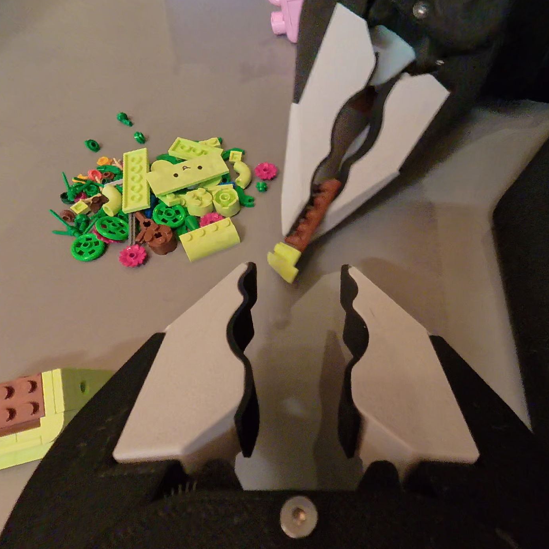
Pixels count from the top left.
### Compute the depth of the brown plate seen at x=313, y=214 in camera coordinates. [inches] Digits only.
6.7

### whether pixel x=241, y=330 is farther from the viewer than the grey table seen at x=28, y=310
no

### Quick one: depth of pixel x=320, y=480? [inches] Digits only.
5.4

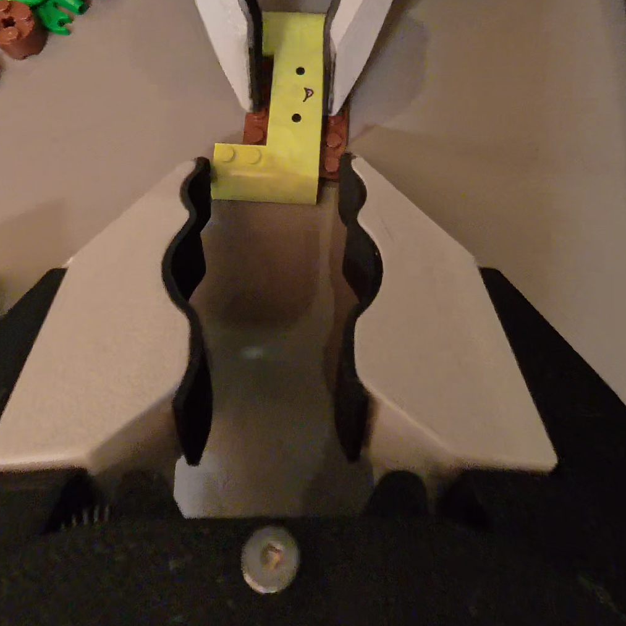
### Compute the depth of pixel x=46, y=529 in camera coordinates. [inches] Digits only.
2.4

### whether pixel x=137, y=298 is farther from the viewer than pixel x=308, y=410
no

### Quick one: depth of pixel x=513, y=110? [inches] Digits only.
6.1

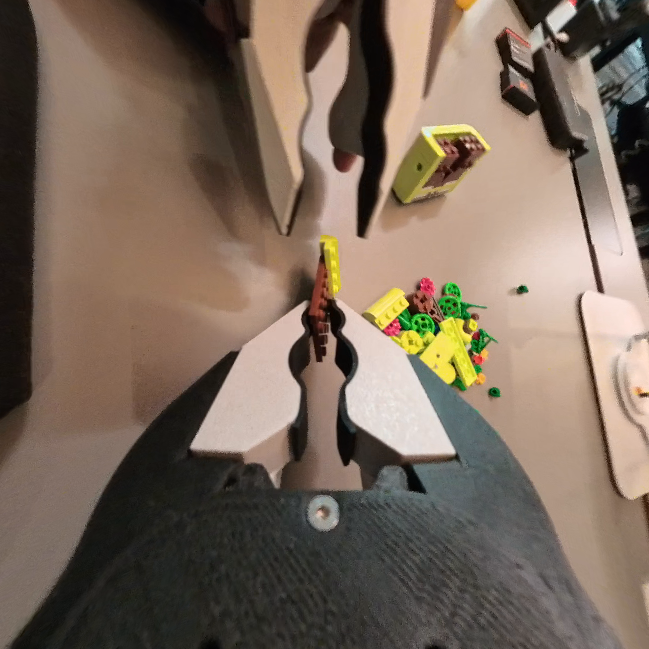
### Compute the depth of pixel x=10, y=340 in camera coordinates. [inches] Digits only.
3.7

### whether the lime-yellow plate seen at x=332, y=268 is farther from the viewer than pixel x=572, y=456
no

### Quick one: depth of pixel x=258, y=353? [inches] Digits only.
3.7

